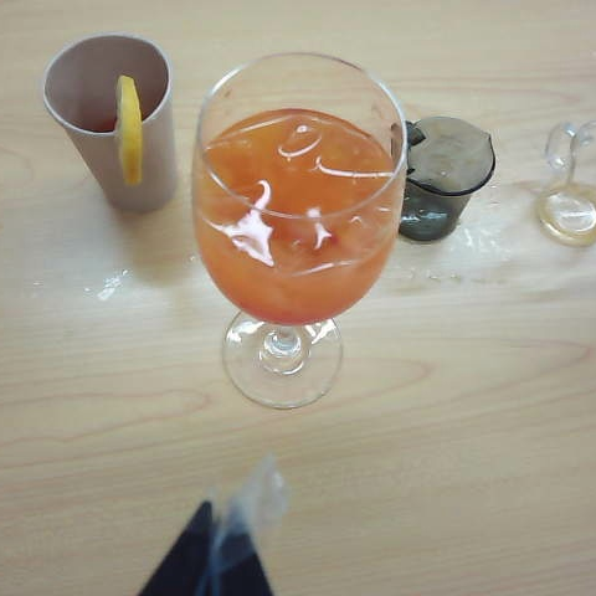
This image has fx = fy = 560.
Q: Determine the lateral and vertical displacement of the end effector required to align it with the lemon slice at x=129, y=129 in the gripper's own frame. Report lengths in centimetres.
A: Left 6.3cm, up 1.8cm.
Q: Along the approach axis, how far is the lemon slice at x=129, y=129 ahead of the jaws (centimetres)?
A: Approx. 21.7cm.
